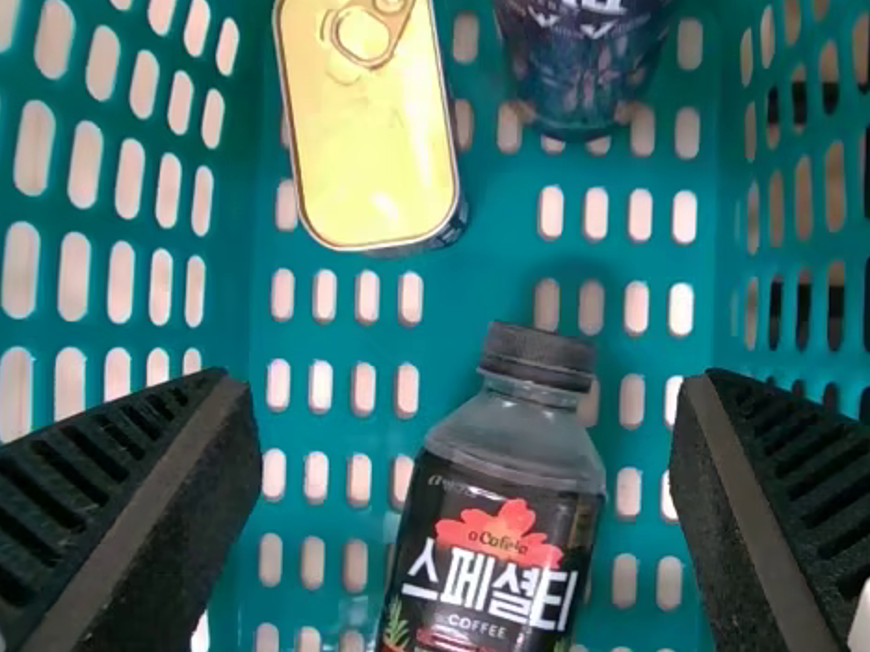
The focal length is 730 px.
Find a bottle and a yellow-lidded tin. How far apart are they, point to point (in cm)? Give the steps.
Bottle: pixel (486, 589), depth ≈ 22.4 cm
Yellow-lidded tin: pixel (369, 103), depth ≈ 24.7 cm
Difference in the image plane ≈ 16.3 cm
Depth difference = 24.7 - 22.4 = 2.3 cm
Distance = sqrt(difference in the image plane^2 + depth difference^2) = sqrt(16.3^2 + 2.3^2) = 16.5 cm
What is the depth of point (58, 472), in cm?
9.0
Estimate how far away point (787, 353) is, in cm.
22.9
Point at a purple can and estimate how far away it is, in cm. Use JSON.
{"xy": [595, 12], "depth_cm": 17.5}
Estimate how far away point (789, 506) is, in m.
0.088
